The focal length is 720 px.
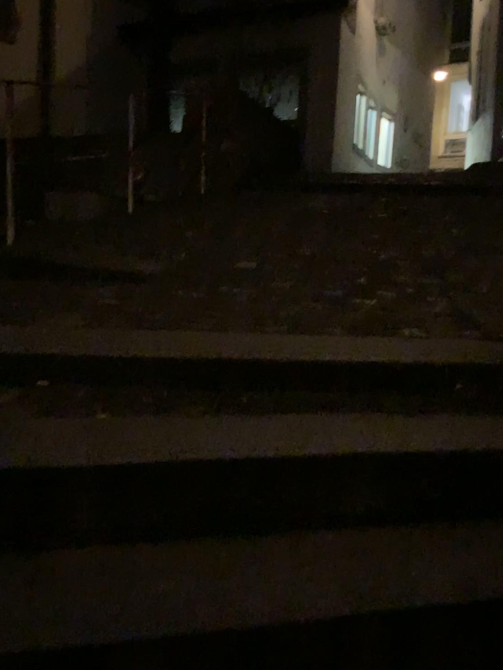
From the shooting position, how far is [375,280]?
316 cm

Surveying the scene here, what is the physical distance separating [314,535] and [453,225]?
10.9ft

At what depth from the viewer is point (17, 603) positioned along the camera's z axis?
1160 millimetres

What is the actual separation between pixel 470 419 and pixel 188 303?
3.95ft

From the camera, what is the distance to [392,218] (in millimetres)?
4683

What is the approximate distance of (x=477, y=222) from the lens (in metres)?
4.49

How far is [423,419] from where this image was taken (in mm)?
1804

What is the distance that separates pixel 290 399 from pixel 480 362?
0.68 meters

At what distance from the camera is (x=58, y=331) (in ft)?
7.36

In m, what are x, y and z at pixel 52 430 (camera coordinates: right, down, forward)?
(-0.43, 0.21, 1.56)

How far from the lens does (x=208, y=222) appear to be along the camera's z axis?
4.44 meters

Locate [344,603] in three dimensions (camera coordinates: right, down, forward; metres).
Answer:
(0.17, 0.48, 1.27)

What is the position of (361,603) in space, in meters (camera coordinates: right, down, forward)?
(0.20, 0.48, 1.27)

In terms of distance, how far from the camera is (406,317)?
8.57 ft

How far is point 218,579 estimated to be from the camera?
1.31 m

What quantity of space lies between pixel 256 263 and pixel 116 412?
1836 millimetres

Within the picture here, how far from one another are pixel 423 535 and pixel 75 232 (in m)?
3.08

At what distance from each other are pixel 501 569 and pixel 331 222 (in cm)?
335
